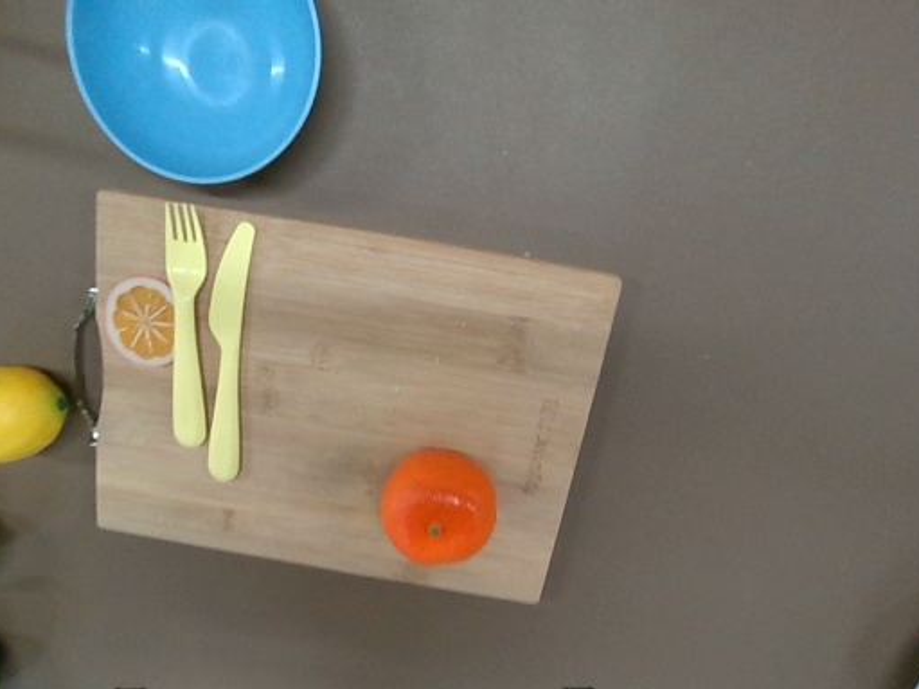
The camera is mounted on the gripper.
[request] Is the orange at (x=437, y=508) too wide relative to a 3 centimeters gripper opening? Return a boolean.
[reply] True
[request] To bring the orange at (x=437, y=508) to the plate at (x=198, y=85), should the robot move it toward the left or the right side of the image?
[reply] Left
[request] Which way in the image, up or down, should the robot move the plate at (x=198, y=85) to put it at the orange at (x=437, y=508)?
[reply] Down
